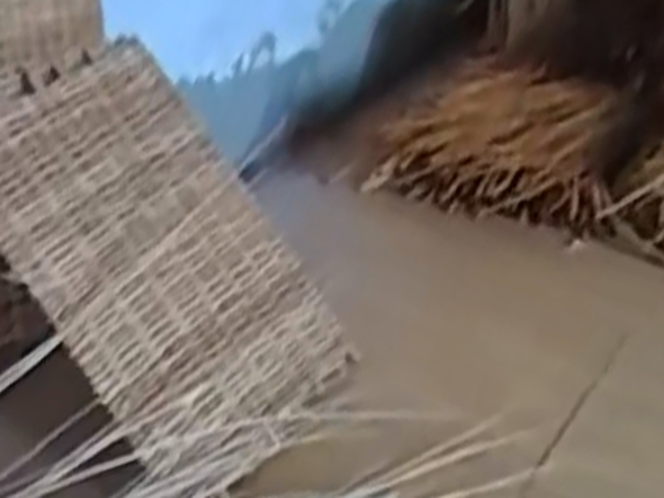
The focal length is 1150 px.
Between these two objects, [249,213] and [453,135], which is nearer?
[249,213]

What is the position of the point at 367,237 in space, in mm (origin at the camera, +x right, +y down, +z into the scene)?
(50, -17, 1662)

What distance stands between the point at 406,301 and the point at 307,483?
0.498 metres

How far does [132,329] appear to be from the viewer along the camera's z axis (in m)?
1.115

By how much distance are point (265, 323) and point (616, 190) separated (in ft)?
1.862

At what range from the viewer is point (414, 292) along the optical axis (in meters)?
1.594

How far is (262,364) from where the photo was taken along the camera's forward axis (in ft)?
3.996

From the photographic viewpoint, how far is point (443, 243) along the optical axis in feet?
5.340

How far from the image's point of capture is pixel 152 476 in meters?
1.065

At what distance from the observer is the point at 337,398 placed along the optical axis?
4.009 feet

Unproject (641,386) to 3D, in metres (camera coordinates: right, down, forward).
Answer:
(0.354, 0.157, 1.345)

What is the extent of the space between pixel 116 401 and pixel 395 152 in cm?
67.1

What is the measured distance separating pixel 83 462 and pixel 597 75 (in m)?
1.043

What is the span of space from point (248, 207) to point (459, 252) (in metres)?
0.431

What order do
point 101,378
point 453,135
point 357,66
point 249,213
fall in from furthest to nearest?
point 357,66 > point 453,135 > point 249,213 > point 101,378

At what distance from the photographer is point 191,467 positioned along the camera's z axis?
3.565 ft

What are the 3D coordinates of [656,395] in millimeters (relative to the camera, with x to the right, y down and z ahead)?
(372, 168, 1348)

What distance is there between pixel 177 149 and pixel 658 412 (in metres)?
0.634

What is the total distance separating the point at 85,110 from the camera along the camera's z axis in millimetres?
1176

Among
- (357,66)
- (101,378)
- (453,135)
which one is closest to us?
(101,378)

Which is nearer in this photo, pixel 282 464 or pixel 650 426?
pixel 282 464

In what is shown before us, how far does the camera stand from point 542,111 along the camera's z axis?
1632 millimetres

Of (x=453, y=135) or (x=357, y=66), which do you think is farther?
(x=357, y=66)
